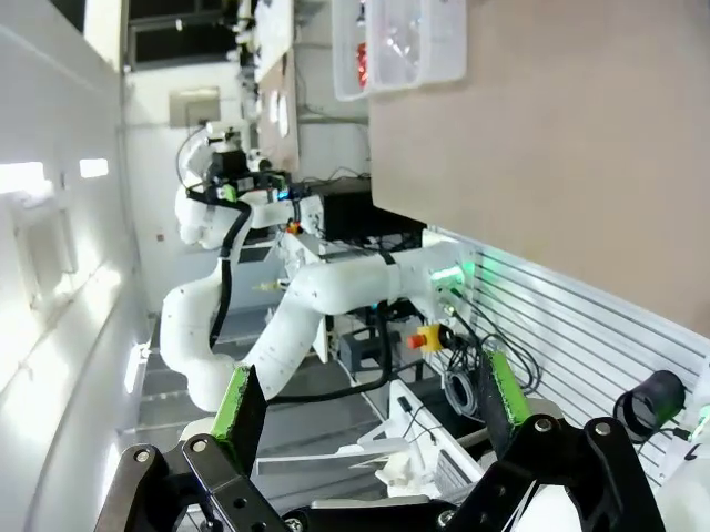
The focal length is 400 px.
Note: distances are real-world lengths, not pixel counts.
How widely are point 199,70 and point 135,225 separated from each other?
234.3 cm

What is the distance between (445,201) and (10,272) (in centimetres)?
311.8

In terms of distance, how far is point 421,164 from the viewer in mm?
816

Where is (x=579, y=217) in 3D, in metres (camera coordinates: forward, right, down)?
(0.460, 0.288, -0.073)

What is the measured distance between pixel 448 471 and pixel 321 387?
354.3 cm

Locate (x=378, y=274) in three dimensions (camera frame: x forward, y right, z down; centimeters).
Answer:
(90.7, 5.3, 0.0)

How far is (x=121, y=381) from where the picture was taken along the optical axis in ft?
12.905

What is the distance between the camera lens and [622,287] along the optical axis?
1.367ft

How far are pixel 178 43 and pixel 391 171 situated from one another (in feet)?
17.126

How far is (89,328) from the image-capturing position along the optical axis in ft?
11.146

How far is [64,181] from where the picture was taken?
3201 millimetres

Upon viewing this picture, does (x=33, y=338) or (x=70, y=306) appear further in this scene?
(x=70, y=306)

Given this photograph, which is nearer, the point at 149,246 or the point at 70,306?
the point at 70,306

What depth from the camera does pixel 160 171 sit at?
5.003m

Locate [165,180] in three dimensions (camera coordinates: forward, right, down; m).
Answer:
(5.073, -2.633, -1.310)

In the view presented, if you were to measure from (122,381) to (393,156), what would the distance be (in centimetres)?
437.3

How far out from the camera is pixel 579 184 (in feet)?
1.475

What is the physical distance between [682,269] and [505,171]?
1.048ft

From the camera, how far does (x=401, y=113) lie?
33.64 inches

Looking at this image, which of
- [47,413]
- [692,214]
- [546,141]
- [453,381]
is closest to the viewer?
[692,214]

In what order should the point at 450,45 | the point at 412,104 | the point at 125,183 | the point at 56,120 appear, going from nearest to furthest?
the point at 450,45
the point at 412,104
the point at 56,120
the point at 125,183

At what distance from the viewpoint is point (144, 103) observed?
4634mm

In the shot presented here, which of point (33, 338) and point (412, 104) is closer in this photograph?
point (412, 104)
